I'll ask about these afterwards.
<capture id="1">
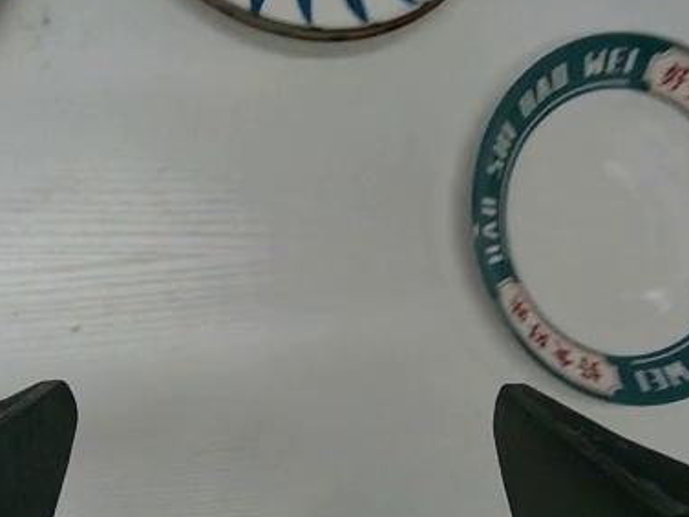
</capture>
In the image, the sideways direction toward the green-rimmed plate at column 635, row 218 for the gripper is right.
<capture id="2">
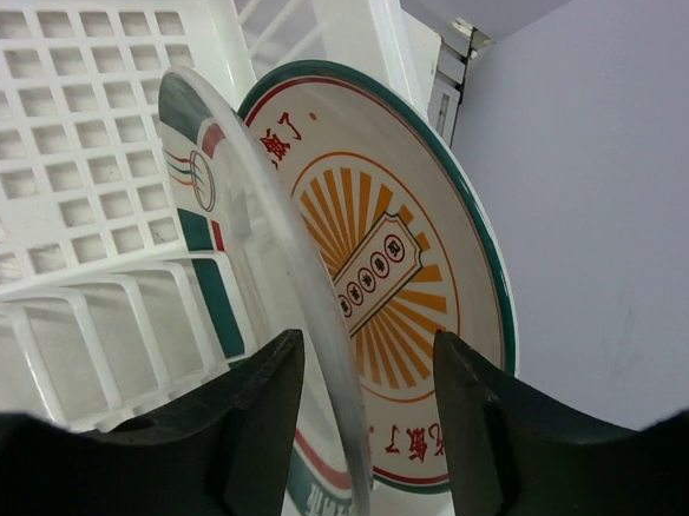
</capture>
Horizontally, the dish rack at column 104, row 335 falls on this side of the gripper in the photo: left
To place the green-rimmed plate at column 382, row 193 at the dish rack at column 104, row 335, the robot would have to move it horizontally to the left in the image.
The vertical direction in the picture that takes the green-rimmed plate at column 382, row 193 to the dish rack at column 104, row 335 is down.
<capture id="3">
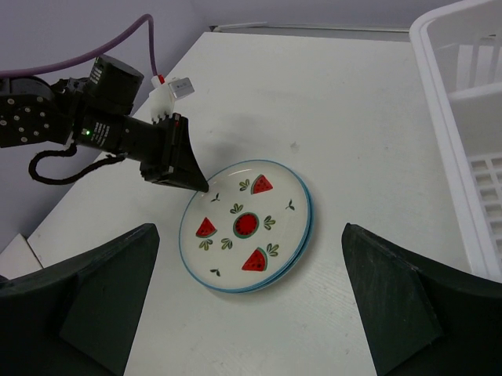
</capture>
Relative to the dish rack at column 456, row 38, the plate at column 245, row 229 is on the left in the image.
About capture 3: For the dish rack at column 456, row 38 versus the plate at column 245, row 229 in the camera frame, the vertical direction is up.
